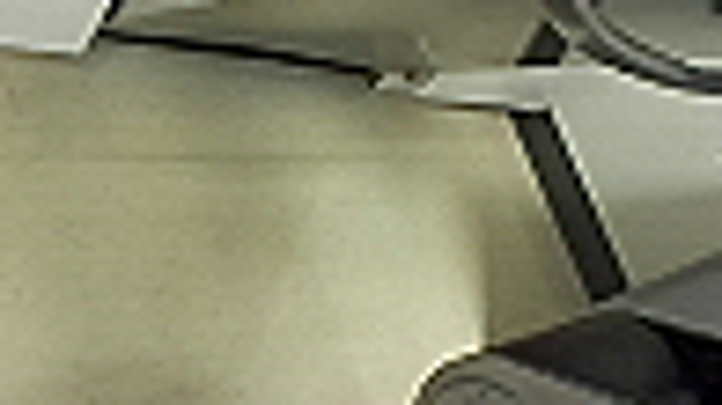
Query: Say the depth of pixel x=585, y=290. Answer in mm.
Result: around 1626 millimetres
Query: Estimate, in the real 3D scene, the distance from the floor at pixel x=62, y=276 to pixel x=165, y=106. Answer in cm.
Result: around 32.9 centimetres
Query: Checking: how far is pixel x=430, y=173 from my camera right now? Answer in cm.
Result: around 144.6 centimetres
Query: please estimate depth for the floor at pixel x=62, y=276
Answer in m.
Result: around 0.872 metres
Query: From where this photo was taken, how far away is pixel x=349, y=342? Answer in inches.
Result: around 43.2 inches
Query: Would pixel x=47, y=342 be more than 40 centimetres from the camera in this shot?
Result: yes
